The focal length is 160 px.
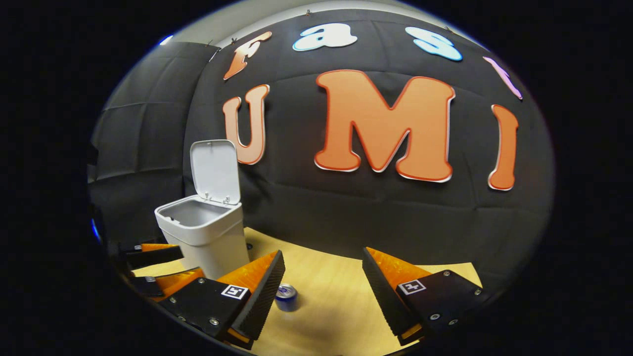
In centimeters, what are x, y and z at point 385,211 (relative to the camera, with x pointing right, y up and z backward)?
(18.7, -8.8, -39.9)

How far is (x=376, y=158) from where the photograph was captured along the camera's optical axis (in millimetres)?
359

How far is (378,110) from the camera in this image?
1.047 ft

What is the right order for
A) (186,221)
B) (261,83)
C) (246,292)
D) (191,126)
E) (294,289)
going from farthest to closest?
(191,126) > (261,83) > (186,221) > (294,289) > (246,292)

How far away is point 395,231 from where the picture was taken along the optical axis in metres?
0.410

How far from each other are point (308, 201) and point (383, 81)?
447 mm

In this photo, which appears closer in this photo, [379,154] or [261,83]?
[379,154]

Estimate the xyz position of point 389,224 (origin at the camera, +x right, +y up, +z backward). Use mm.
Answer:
(208, -135, -408)

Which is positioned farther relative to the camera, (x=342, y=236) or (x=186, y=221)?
(x=342, y=236)

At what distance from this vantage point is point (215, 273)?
0.250 meters

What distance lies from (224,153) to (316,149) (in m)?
0.250

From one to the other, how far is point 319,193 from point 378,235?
9.33 inches

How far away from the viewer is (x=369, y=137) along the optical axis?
0.348 metres

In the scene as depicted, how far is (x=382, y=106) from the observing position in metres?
0.313

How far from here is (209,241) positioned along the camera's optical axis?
240mm

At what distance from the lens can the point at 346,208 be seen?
439 mm

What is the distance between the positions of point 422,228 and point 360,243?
8.21 inches

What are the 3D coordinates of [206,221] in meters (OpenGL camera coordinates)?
(-0.342, -0.136, -0.385)

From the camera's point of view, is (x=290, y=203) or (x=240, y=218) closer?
(x=240, y=218)

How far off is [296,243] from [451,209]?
569 millimetres

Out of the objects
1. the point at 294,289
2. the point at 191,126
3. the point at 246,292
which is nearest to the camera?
the point at 246,292

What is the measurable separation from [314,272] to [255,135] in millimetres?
555

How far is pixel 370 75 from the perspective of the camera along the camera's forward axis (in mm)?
300
